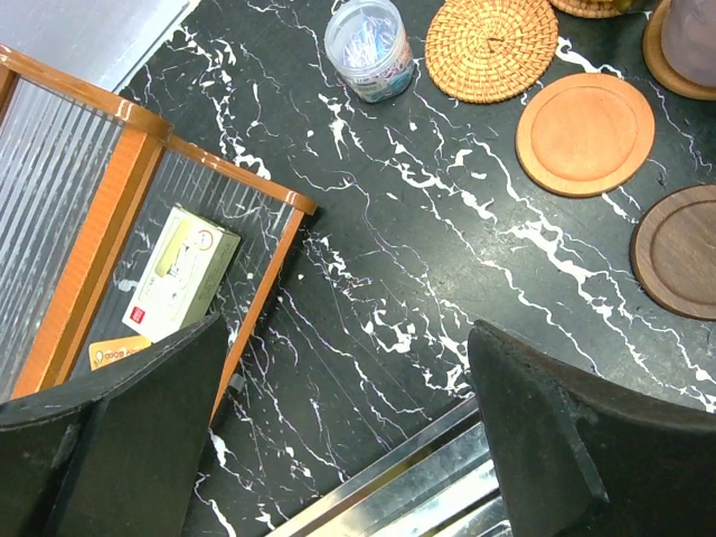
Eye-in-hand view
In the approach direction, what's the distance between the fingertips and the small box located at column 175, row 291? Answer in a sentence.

The along-axis distance from the fingertips to the small box located at column 175, row 291 works out to 13.8cm.

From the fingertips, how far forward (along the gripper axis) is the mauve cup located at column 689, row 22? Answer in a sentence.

The approach-axis offset between the TCP and the mauve cup located at column 689, row 22 is 19.6cm.

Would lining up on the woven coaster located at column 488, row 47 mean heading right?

yes

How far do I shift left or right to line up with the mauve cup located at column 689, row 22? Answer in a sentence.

Lining my fingers up with the mauve cup located at column 689, row 22 takes a sideways move of 20.0cm to the right.

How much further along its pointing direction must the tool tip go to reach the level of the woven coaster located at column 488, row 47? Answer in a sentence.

The gripper's remaining advance to be level with the woven coaster located at column 488, row 47 is 27.0cm.

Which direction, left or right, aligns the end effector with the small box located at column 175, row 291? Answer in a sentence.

From the hand's current position, the small box located at column 175, row 291 is to the left.

